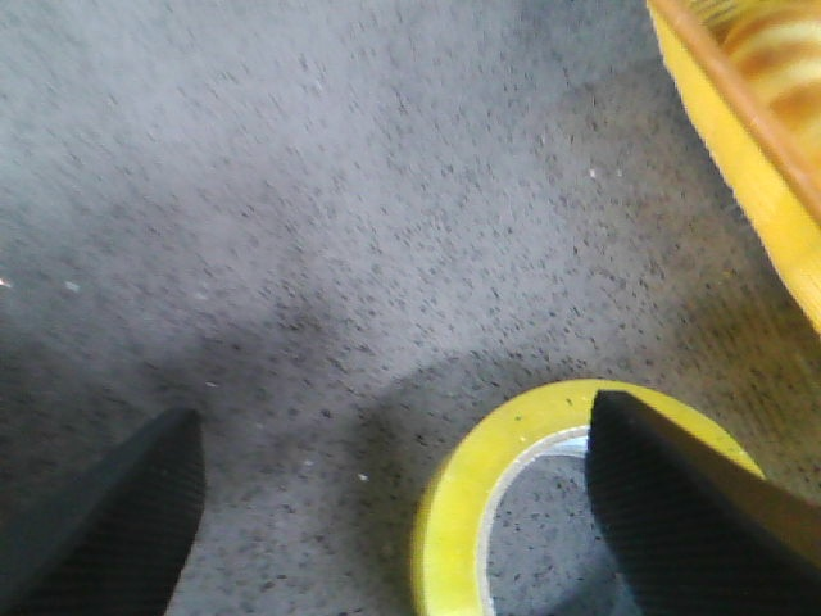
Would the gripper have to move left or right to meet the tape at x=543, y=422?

The tape at x=543, y=422? right.

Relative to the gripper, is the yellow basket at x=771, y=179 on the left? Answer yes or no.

No

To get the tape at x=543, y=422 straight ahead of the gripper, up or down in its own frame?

In the gripper frame, the vertical direction toward the tape at x=543, y=422 is down.

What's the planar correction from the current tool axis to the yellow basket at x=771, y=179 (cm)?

It's 13.3 cm right and 2.6 cm up in the gripper's frame.

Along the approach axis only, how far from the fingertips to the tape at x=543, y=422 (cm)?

6.6 cm from the fingertips.

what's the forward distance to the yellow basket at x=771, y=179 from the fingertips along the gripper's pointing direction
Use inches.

Close to 5.1 in.

